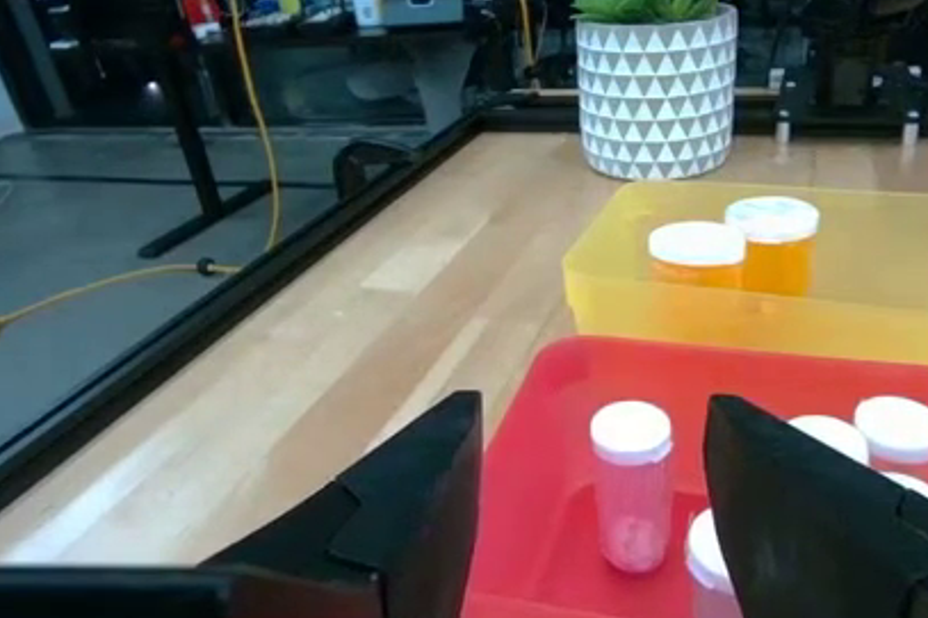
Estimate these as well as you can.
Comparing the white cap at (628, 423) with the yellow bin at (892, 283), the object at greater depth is the yellow bin.
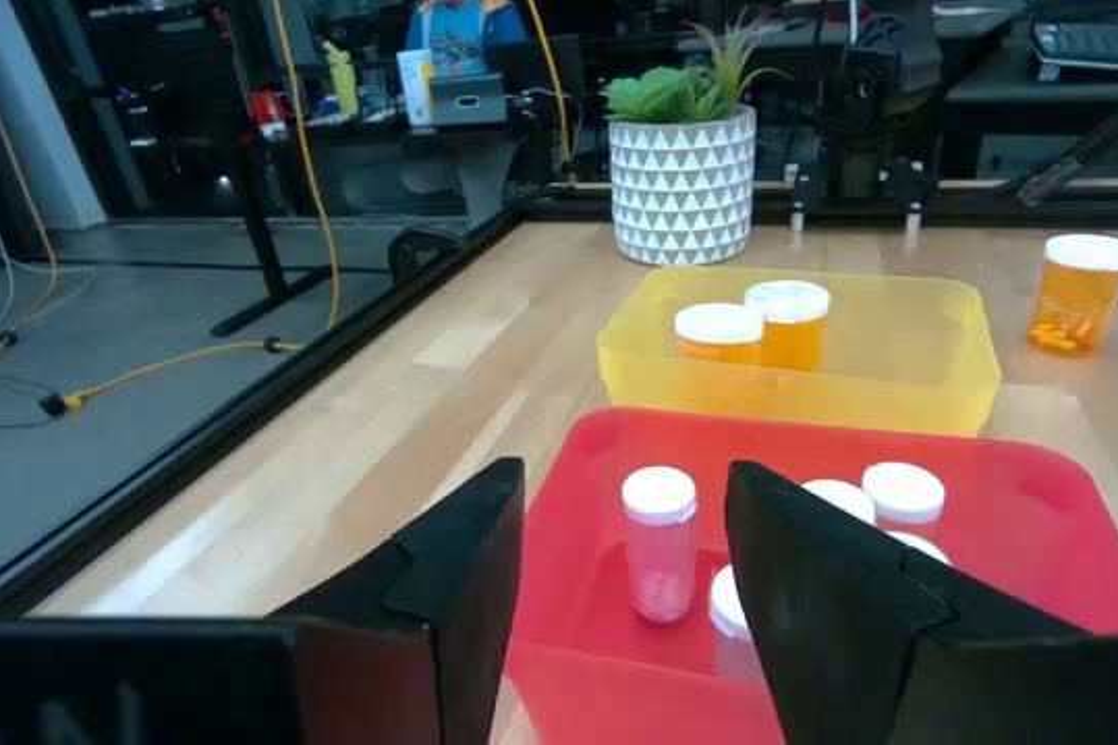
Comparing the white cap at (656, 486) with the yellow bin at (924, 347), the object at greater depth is the yellow bin.
